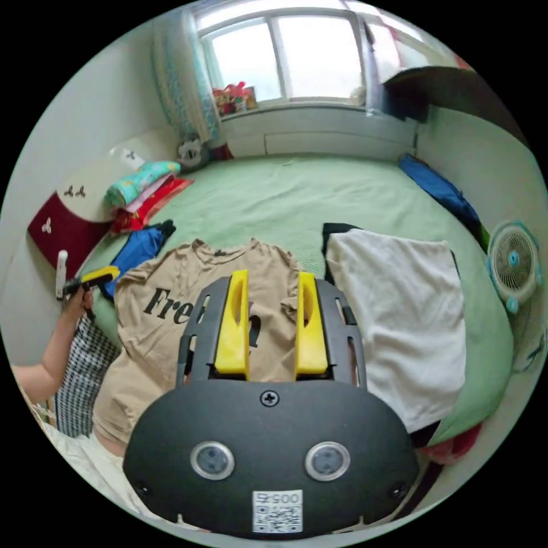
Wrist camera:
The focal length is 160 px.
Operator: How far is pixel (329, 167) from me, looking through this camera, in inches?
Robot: The depth is 31.1 inches.
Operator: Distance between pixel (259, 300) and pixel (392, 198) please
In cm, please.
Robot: I get 67.2 centimetres.
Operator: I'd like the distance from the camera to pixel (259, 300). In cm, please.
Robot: Maybe 32.1 centimetres.
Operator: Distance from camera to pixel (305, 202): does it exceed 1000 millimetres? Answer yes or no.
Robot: No
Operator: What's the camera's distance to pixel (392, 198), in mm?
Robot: Somewhere near 518 millimetres.
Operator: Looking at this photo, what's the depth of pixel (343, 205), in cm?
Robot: Its depth is about 50.6 centimetres.
